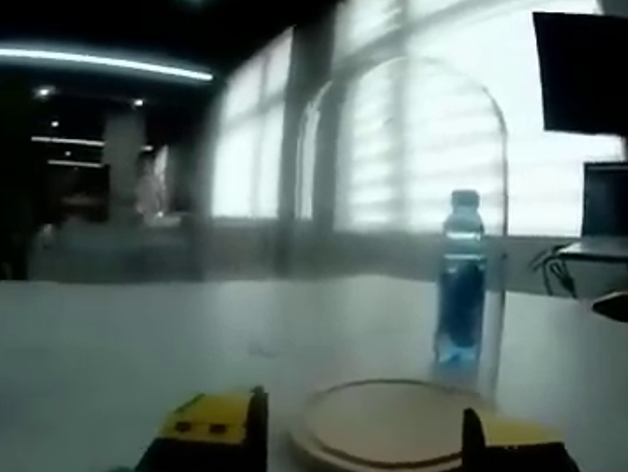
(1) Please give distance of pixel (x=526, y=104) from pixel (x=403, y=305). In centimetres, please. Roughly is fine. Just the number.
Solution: 112
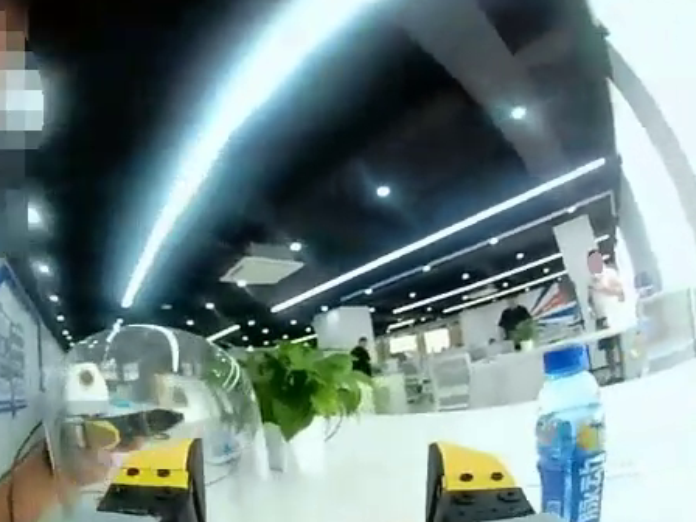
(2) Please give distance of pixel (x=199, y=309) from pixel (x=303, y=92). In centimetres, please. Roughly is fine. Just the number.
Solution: 425
